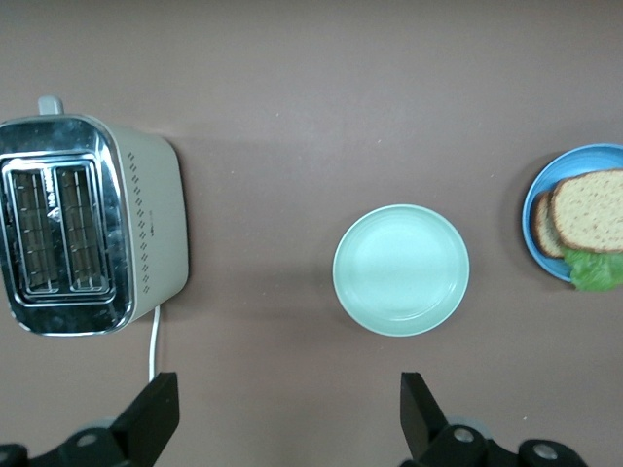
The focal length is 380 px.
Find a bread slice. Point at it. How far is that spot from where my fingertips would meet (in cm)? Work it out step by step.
Where the fingertips would meet: pixel (291, 380), depth ≈ 16.4 cm
Bread slice: pixel (587, 201), depth ≈ 50.2 cm
Forward = object depth - fingertip depth = 50.2 - 16.4 = 33.8 cm
Right of the fingertips ≈ 37.6 cm
Down from the fingertips ≈ -11.0 cm
Straight-line distance = √(forward² + right² + down²) = √(33.8² + 37.6² + (-11.0)²) = 51.7 cm
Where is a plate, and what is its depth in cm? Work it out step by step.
Pixel: (401, 262)
Edge pixels: (333, 270), (468, 270)
Size in pixels = 468 - 333 = 135 px
Actual size ≈ 19.9 cm
Depth = focal length · actual size / size in pixels = 380 · 19.9 / 135 = 56.0 cm
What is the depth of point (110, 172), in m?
0.40
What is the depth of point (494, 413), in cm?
59.9
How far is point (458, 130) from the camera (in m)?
0.55
